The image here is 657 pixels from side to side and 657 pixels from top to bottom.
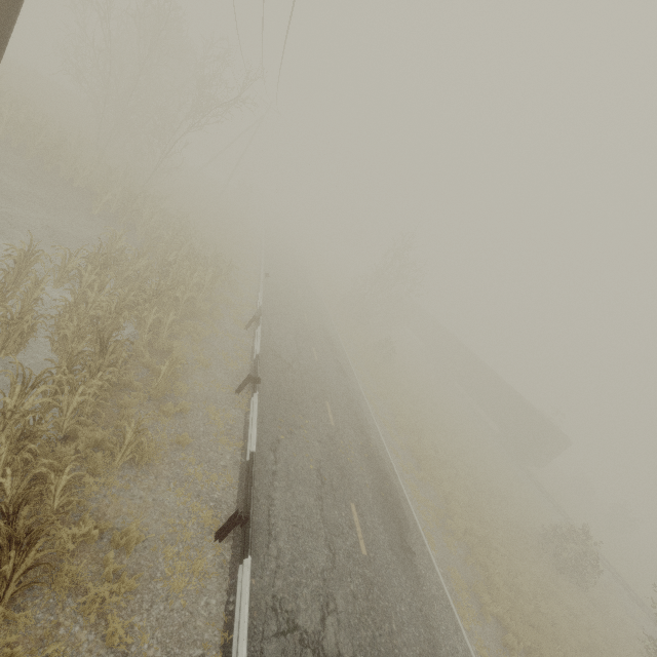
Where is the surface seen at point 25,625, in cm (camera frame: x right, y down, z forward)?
(-394, 386, 426)

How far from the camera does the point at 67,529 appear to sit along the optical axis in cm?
488

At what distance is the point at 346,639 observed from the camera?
6.70 meters

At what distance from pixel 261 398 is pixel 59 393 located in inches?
236

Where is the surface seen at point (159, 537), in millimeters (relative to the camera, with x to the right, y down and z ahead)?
(-3151, 3898, 6129)

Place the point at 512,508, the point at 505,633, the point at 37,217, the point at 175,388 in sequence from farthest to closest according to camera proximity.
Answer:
1. the point at 512,508
2. the point at 37,217
3. the point at 505,633
4. the point at 175,388

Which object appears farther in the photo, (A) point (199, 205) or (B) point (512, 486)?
(A) point (199, 205)

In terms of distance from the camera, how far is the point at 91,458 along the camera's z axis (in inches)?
239

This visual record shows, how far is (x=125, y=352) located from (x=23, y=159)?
13833 millimetres

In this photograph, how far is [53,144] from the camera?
14992 millimetres

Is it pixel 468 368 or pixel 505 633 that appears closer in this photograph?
pixel 505 633

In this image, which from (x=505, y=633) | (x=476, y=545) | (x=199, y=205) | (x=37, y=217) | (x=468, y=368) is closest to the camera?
(x=505, y=633)

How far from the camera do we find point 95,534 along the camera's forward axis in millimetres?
5250

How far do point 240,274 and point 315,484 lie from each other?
15.5 metres

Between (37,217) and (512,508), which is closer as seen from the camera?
(37,217)

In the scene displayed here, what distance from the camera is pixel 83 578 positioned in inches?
188

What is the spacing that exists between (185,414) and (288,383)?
211 inches

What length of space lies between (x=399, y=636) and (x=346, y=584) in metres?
1.64

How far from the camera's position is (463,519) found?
14852 mm

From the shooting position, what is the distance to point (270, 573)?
6.80 meters
